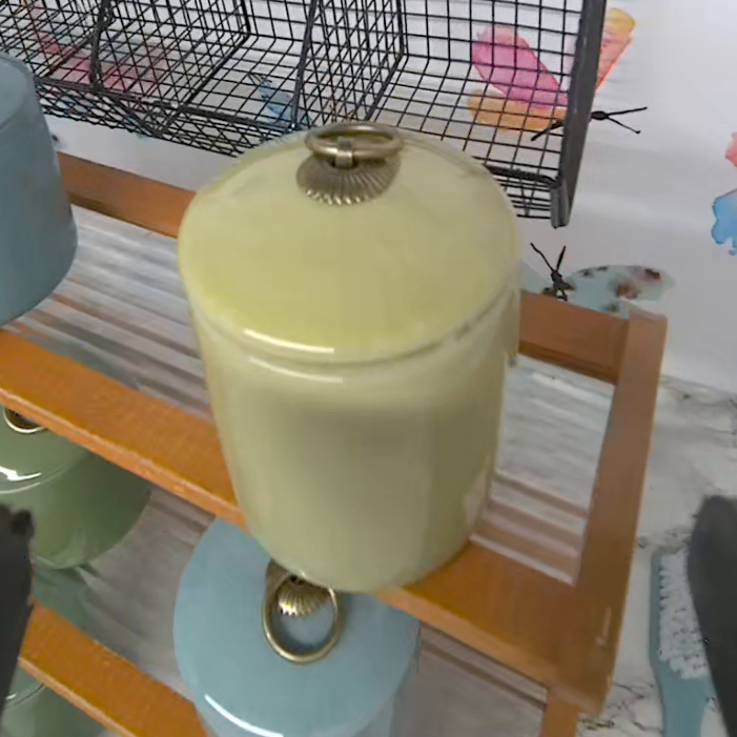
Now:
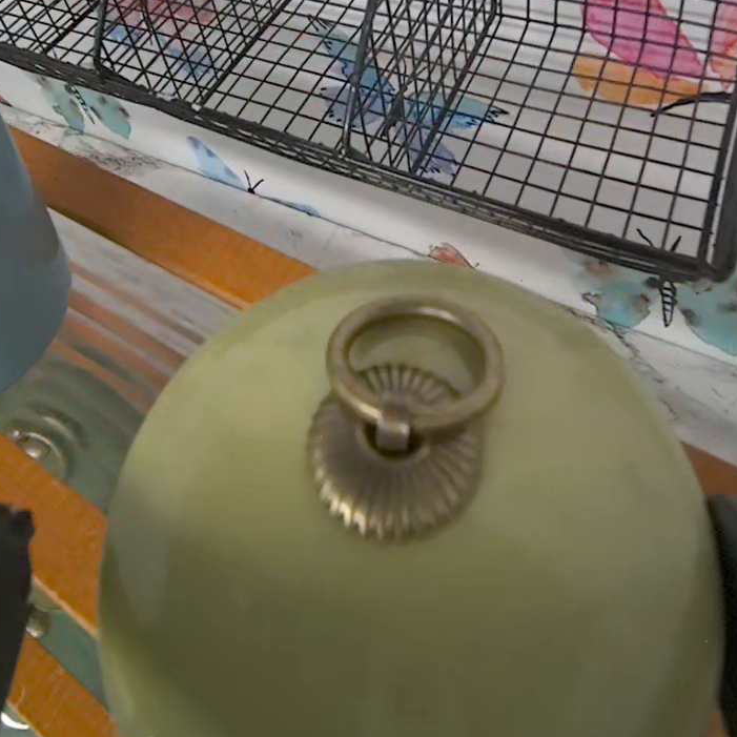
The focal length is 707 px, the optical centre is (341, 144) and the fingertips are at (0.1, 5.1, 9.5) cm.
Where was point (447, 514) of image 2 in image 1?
[374, 193]
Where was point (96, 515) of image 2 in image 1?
[111, 386]
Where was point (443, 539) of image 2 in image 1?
[371, 203]
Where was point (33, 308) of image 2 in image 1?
[50, 255]
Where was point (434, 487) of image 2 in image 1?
[367, 181]
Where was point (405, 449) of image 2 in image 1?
[351, 165]
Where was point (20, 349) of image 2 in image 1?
[40, 282]
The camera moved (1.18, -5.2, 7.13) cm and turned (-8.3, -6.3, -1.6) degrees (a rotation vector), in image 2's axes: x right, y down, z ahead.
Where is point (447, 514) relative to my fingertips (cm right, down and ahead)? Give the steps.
In image 1: (374, 193)
Lens distortion: small
With the camera's turn undone = (374, 193) rotated by (8.3, 6.3, 1.6) degrees = (453, 92)
Disparity in y = 92 - 514 = -422 px
Pixels from centre = 92 - 144 = -52 px
Depth = (focal length × move down - pixels from centre × move ahead) / disparity = (707 × (-5.2) - (-52) × 7.13) / (-422) = (-3676.4 - (-370.76)) / (-422) = -3305.64 / (-422) = 7.8 cm
Right of the camera ≈ 1.2 cm
Down from the camera ≈ 3.8 cm
From the fingertips = (right, down, depth) - fingertips = (1.2, 3.8, 7.8) - (0.1, 5.1, 9.5) = (1.1, -1.3, -1.7) cm
Is that point where the fingertips would close? no
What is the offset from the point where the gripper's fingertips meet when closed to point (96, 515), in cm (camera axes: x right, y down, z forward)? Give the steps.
In image 1: (111, 386)
Lens distortion: small
With the camera's turn undone = (111, 386) rotated by (8.3, 6.3, 1.6) degrees = (196, 266)
Disparity in y = 266 - 515 = -249 px
Pixels from centre = 266 - 144 = 122 px
Depth = (focal length × move down - pixels from centre × move ahead) / disparity = (707 × (-5.2) - 122 × 7.13) / (-249) = (-3676.4 - 869.86) / (-249) = -4546.26 / (-249) = 18.3 cm
Right of the camera ≈ -6.4 cm
Down from the camera ≈ 9.0 cm
From the fingertips = (right, down, depth) - fingertips = (-6.4, 9.0, 18.3) - (0.1, 5.1, 9.5) = (-6.5, 3.9, 8.8) cm
Is that point where the fingertips would close? no
